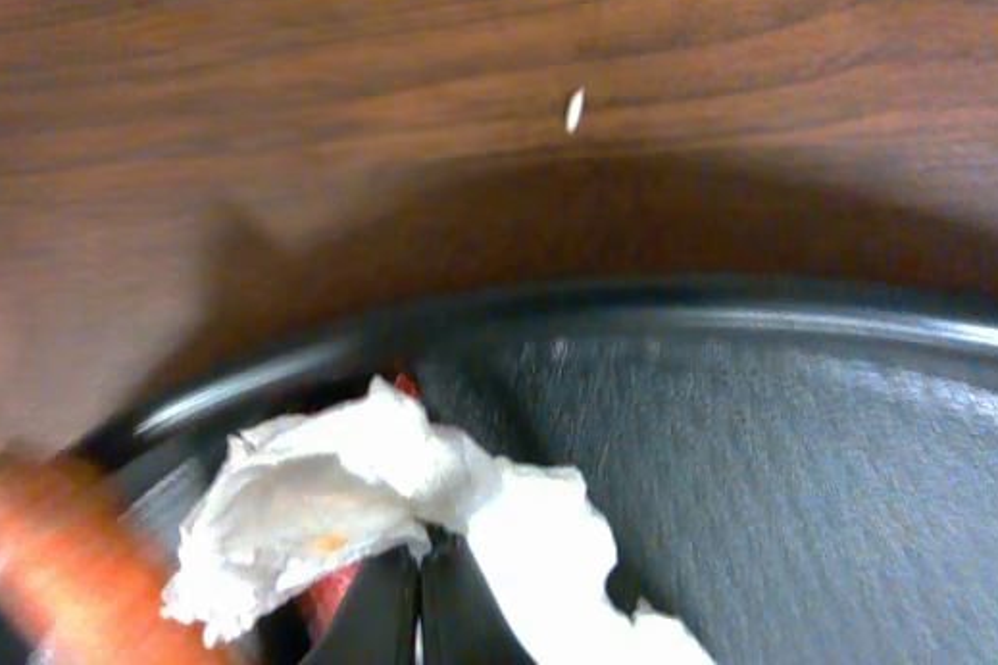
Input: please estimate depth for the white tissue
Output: 3.7 in
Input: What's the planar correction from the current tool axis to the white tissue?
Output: left by 0.5 in and up by 0.4 in
